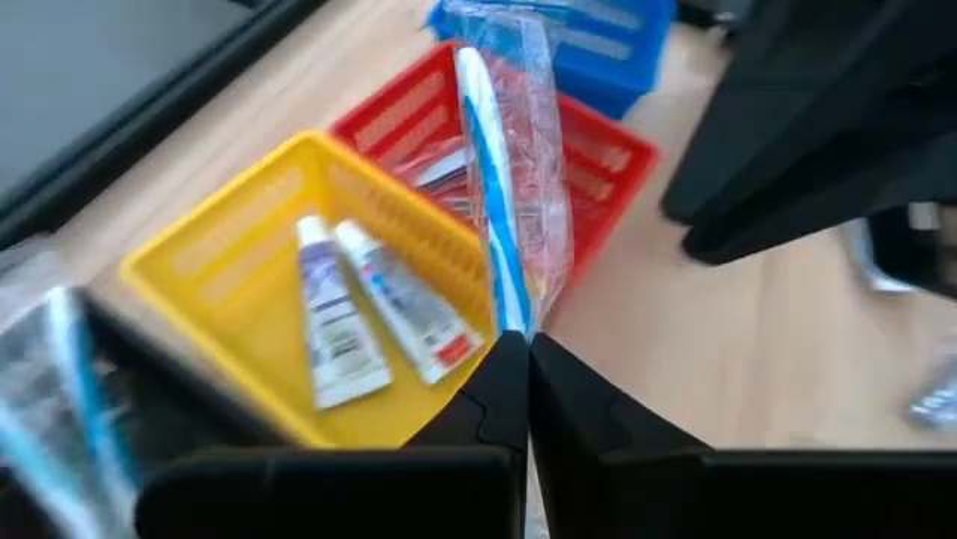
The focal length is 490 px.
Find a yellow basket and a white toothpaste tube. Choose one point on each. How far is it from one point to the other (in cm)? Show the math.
Yellow basket: pixel (214, 271), depth ≈ 24.2 cm
White toothpaste tube: pixel (440, 342), depth ≈ 25.1 cm
Offset in the image plane ≈ 11.9 cm
Depth offset = 25.1 − 24.2 = 0.9 cm
Straight-line distance = √(offset in the image plane² + depth offset²) = √(11.9² + 0.9²) = 11.9 cm
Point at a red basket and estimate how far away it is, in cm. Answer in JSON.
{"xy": [404, 120], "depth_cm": 29.9}
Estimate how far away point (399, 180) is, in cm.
24.3
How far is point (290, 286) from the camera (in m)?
0.266
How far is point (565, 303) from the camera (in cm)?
28.1
